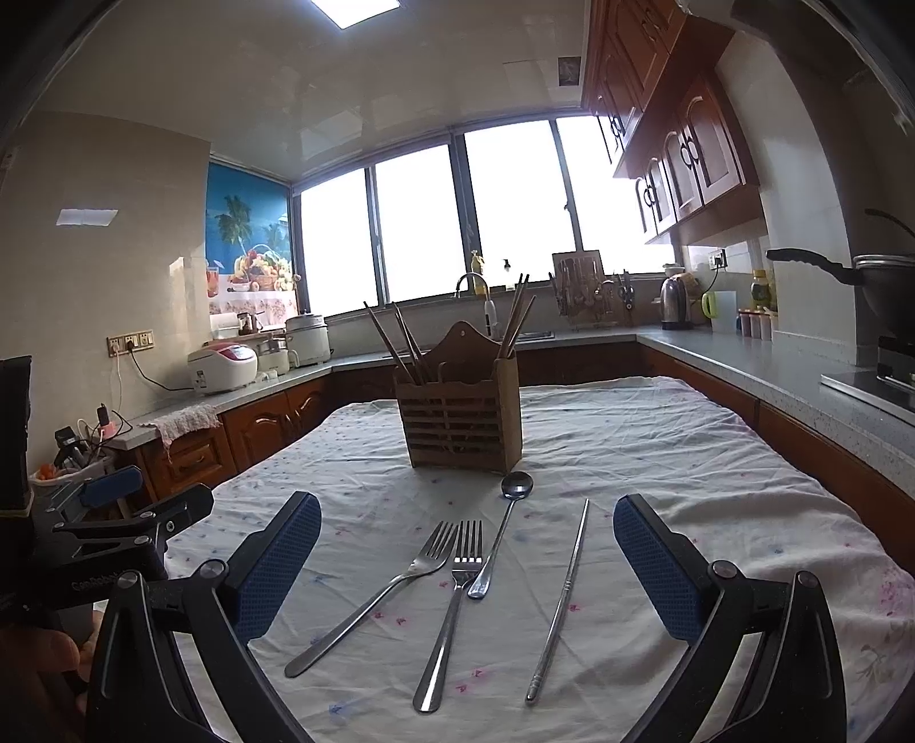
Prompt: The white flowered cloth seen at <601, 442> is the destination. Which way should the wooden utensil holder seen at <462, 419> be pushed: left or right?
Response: right

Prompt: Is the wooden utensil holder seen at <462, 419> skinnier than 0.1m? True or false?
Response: false

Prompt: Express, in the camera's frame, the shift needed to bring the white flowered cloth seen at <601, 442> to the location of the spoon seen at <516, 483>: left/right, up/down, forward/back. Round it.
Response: left: 0.13m, then down: 0.03m, then back: 0.09m

